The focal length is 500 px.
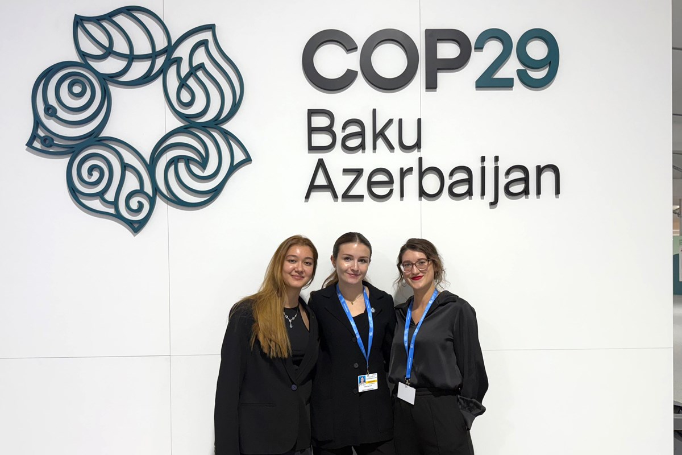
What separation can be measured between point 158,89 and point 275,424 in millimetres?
2022

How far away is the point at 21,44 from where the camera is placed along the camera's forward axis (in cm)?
299

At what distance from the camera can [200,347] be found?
3.01 meters

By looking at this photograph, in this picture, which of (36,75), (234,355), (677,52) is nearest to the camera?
(234,355)

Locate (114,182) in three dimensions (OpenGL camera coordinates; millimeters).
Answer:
(-1349, 269, -2994)

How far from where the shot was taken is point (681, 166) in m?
10.7

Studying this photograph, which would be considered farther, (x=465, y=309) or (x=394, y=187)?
(x=394, y=187)

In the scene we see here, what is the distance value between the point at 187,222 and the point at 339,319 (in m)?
1.12

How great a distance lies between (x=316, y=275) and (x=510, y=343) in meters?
1.26

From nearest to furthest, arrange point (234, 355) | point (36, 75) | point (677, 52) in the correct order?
point (234, 355)
point (36, 75)
point (677, 52)

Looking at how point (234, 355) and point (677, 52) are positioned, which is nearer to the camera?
point (234, 355)

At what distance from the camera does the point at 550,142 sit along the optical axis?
306 cm

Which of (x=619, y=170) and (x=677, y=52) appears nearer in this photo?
(x=619, y=170)

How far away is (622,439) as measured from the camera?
10.1 feet

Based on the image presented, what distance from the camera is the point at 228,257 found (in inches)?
118

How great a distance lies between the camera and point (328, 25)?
3029mm

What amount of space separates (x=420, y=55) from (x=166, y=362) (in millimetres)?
2391

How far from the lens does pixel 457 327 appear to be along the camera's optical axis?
253cm

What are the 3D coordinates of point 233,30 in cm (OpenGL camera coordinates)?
(-64, 118, -300)

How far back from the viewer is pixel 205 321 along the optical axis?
3.01 metres

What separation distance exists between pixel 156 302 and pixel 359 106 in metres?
1.69

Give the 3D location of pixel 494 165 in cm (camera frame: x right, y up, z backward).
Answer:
(93, 37, -304)

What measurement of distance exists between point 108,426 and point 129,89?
6.64 ft
